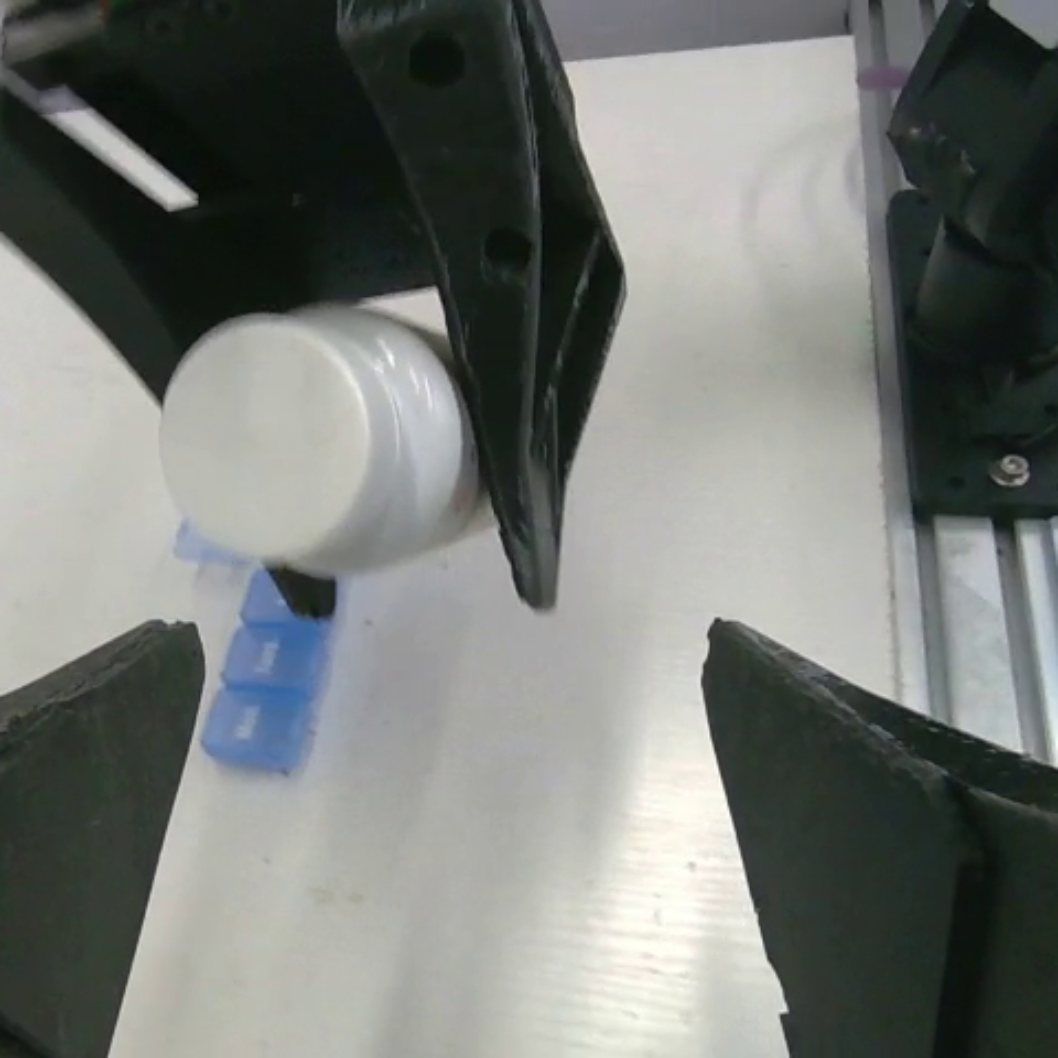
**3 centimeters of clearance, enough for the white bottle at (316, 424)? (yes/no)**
No

